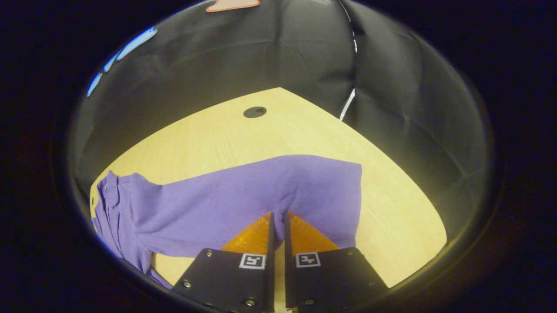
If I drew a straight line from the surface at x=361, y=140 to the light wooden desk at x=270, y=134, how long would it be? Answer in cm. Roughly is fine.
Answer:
~15 centimeters
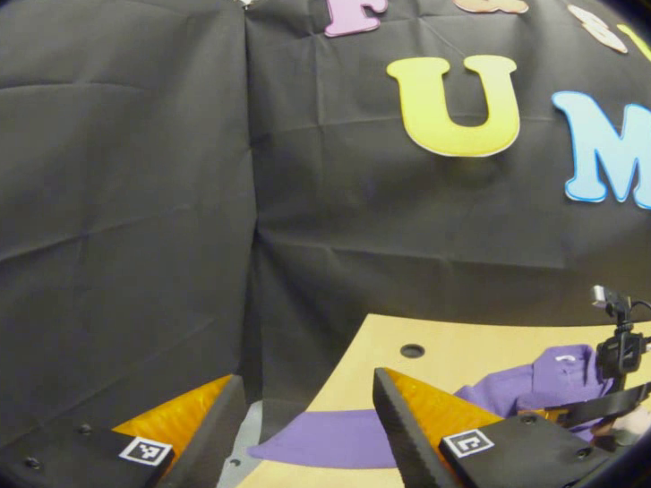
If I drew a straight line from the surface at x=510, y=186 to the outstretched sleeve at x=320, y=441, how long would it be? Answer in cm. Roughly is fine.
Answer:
~75 centimeters
